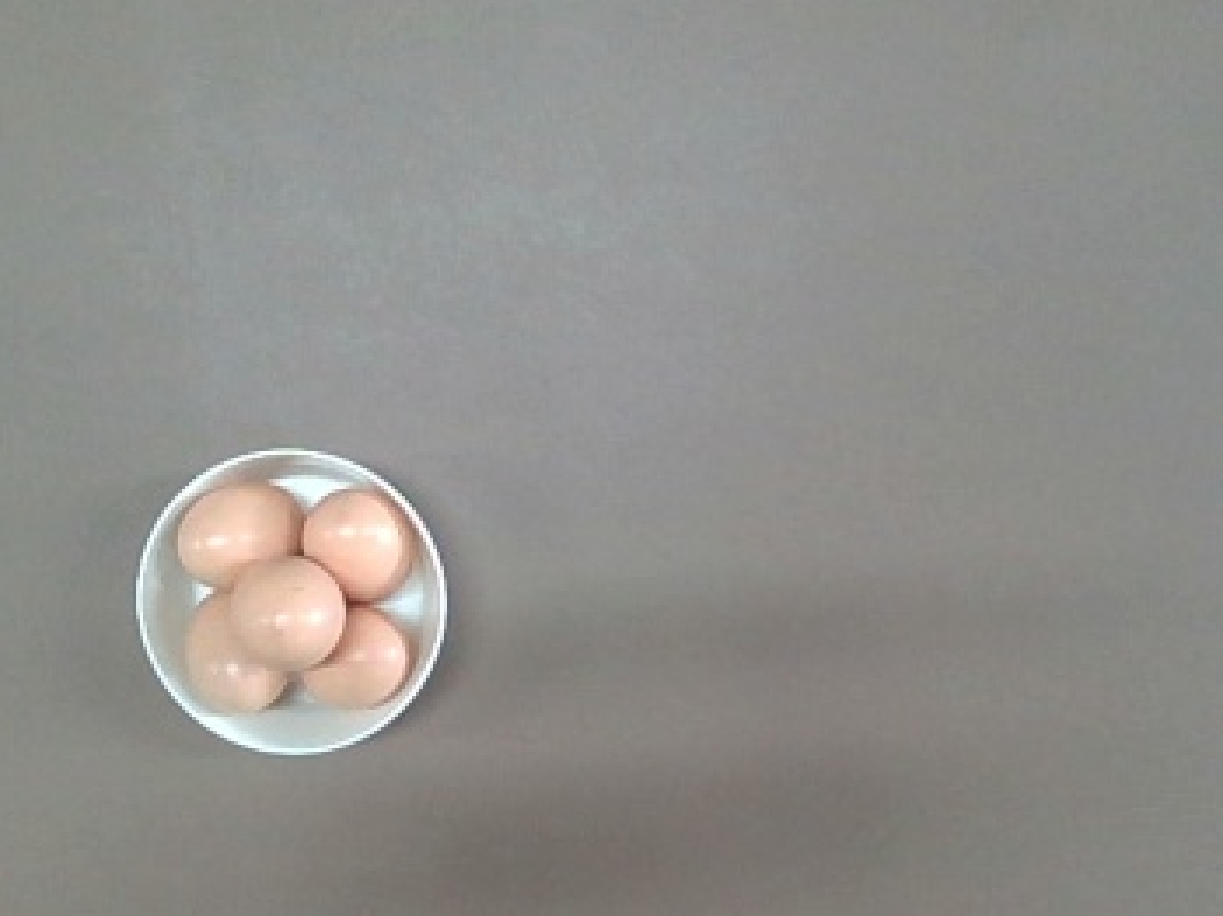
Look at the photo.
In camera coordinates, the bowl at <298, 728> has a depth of 53.6 centimetres.
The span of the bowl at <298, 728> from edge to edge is 12.1 centimetres.
